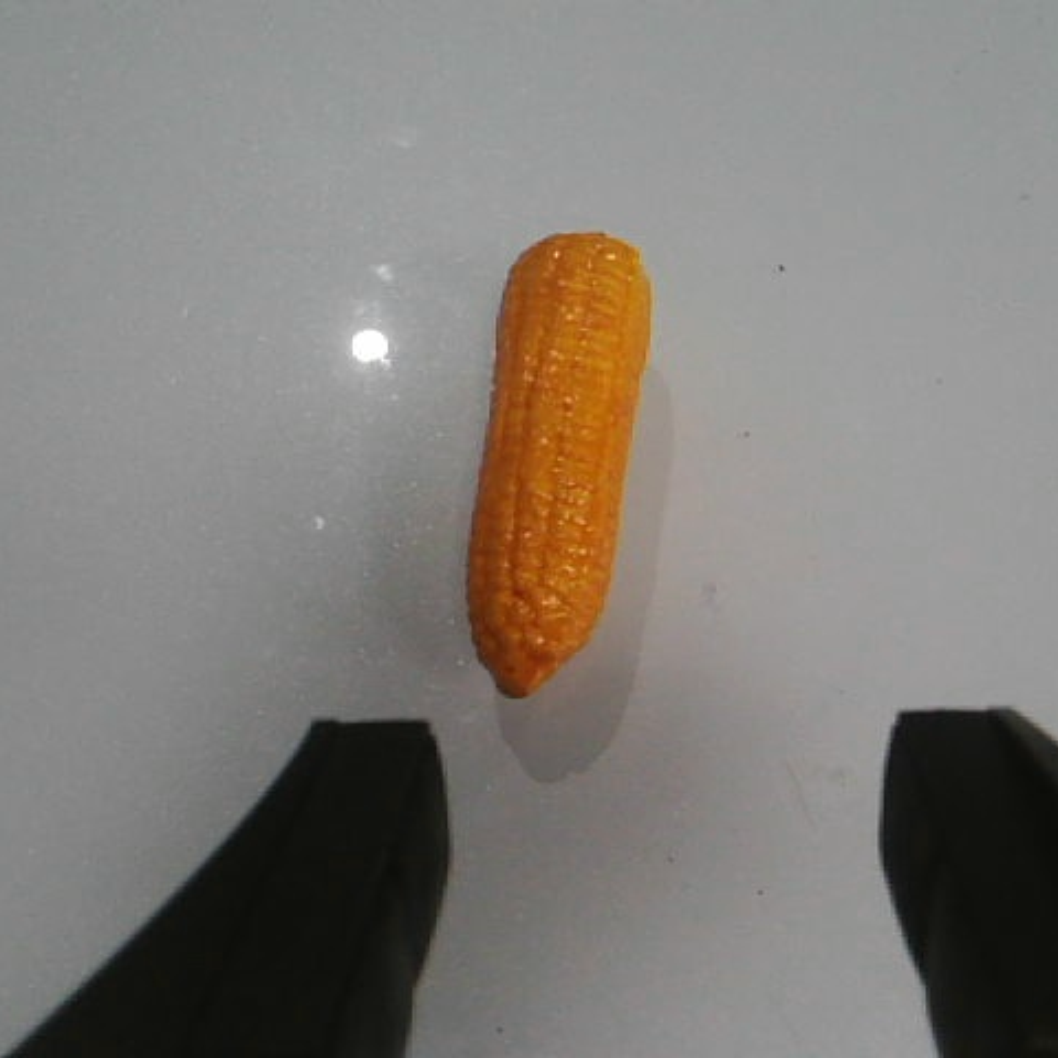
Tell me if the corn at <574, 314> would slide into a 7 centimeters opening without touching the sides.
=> yep
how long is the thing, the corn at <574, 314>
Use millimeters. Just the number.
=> 131
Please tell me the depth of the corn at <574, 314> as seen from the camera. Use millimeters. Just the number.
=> 300
